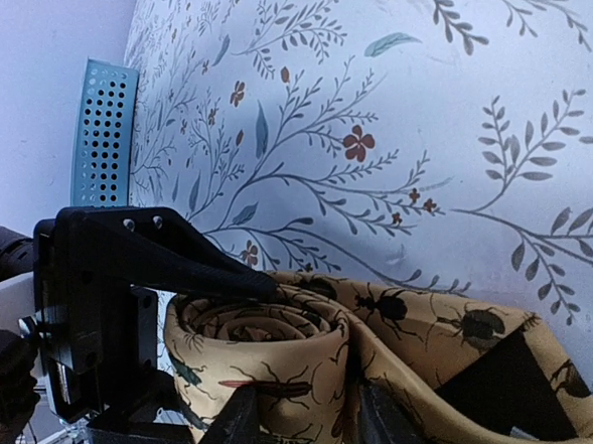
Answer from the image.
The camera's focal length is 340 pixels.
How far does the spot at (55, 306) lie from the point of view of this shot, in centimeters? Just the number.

11.3

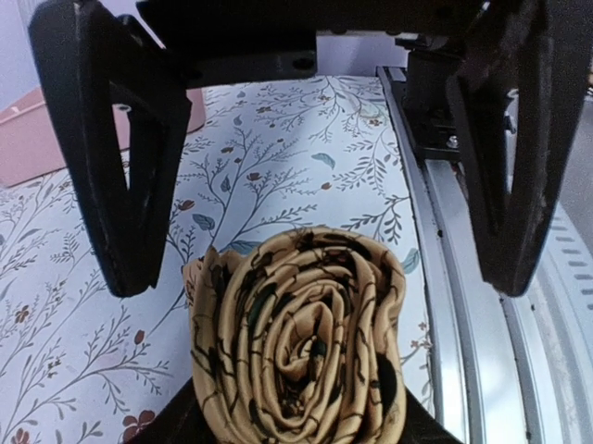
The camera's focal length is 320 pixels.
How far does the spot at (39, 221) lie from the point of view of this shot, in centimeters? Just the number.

22.3

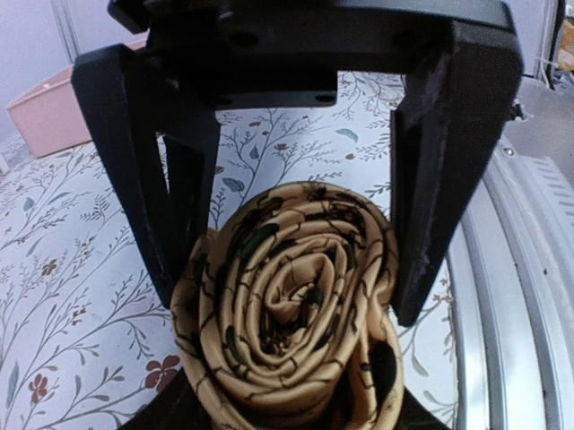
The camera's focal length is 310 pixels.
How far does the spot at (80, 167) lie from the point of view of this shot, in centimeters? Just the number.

26.8

